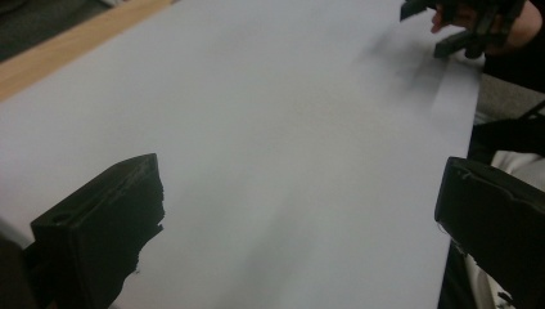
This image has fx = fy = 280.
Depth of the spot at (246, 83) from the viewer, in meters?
Roughly 0.381 meters from the viewpoint.
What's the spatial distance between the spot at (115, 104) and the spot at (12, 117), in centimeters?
The distance is about 10.9 centimeters.
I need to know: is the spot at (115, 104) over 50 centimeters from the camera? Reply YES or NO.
NO
